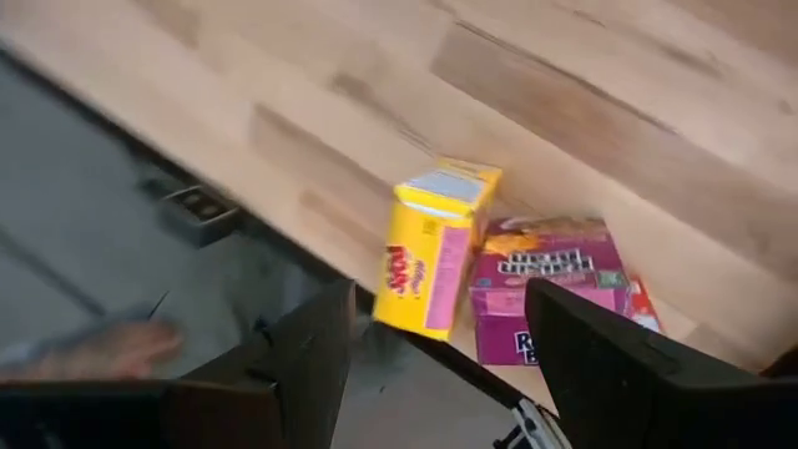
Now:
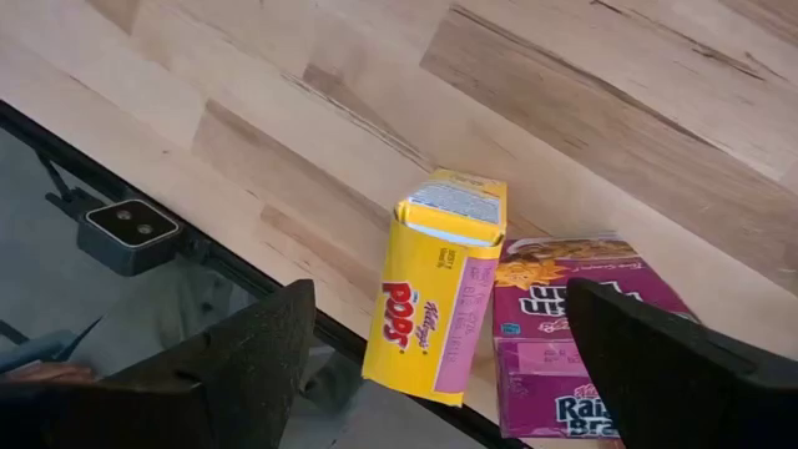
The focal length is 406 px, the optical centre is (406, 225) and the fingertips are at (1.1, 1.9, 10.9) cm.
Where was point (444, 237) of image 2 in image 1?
[427, 211]
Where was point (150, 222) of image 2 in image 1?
[211, 205]
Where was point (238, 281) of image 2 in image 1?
[282, 250]
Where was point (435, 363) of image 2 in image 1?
[425, 306]
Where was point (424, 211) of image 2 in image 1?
[415, 192]
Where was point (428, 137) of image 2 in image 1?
[436, 131]
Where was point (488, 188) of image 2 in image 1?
[480, 174]
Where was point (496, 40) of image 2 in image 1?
[493, 48]
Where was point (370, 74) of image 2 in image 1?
[388, 78]
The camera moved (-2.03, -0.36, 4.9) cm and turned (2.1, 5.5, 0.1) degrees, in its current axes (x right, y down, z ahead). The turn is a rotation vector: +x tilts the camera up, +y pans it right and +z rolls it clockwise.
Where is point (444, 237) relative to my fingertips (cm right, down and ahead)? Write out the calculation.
Match in image 1: (427, 211)
Lens distortion: small
Corrected for the turn = (427, 211) rotated by (-2.1, -5.5, -0.1) degrees = (388, 226)
Disparity in x = 388 - 444 = -56 px
Pixels from centre = 388 - 406 = -18 px
Depth = (focal length * move right - pixels from centre * move ahead) / disparity = (406 * (-2.03) - (-18) * 4.9) / (-56) = (-824.18 - (-88.2)) / (-56) = -735.98 / (-56) = 13.1 cm
Right of the camera = (x - centre x) * depth / focal length = (444 - 406) * 13.1 / 406 = 1.2 cm
Down from the camera = (y - centre y) * depth / focal length = (237 - 225) * 13.1 / 406 = 0.4 cm
From the fingertips = (right, down, depth) - fingertips = (1.2, 0.4, 13.1) - (1.1, 1.9, 10.9) = (0.1, -1.5, 2.2) cm
Between the fingers? no
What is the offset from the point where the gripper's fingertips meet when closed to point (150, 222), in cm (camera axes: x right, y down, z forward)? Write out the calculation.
Match in image 1: (211, 205)
Lens distortion: small, but the shift is too small to rely on once the turn is undone
Estimated depth ~ 28.9 cm
Right of the camera ~ -18.5 cm
Down from the camera ~ -0.2 cm
From the fingertips = (right, down, depth) - fingertips = (-18.5, -0.2, 28.9) - (1.1, 1.9, 10.9) = (-19.6, -2.1, 18.0) cm
Between the fingers? no
